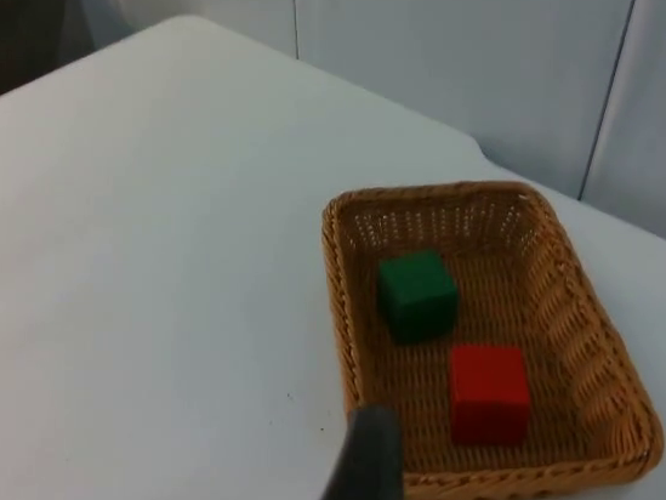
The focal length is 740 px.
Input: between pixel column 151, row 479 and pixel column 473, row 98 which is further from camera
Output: pixel column 473, row 98
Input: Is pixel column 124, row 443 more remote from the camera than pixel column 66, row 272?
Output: no
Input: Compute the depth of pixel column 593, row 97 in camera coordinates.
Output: 69.5 centimeters
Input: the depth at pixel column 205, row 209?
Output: 73.2 centimeters
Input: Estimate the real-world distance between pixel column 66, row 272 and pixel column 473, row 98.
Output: 44.7 centimeters
